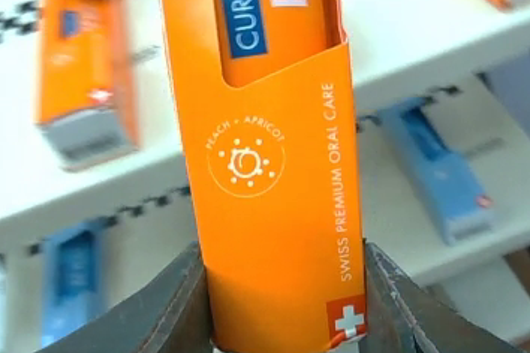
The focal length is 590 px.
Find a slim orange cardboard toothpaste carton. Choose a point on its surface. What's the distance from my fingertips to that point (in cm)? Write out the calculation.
Where the fingertips would meet: at (287, 249), depth ≈ 14.9 cm
Slim orange cardboard toothpaste carton: at (87, 90), depth ≈ 26.1 cm
Forward = object depth − fingertip depth = 26.1 − 14.9 = 11.2 cm
Right of the fingertips ≈ -9.0 cm
Down from the fingertips ≈ -5.7 cm
Distance = √(forward² + right² + down²) = √(11.2² + (-9.0)² + (-5.7)²) = 15.5 cm
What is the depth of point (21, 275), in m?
0.511
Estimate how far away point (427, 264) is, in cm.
43.9
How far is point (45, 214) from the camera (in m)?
0.276
